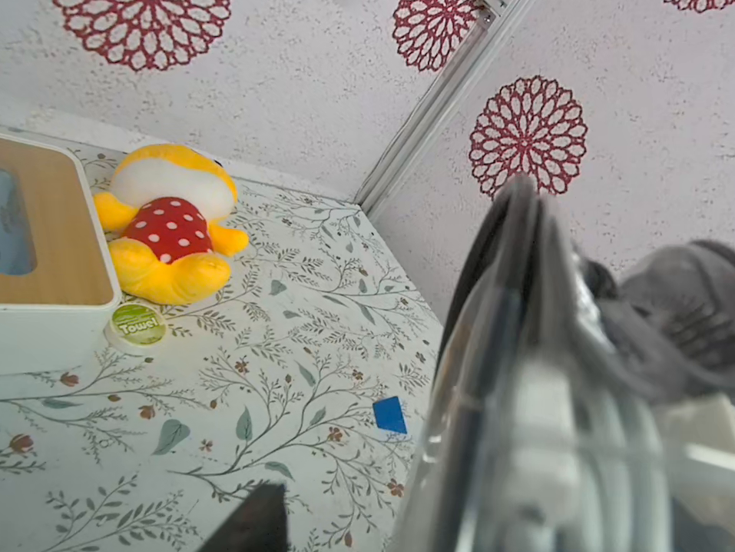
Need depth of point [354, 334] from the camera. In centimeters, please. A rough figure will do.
65 cm
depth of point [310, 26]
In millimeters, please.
683 mm
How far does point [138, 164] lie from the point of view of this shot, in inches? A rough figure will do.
21 in
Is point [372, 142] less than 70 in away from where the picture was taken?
Yes
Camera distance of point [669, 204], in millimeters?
631 mm
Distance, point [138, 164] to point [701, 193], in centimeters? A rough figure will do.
65 cm
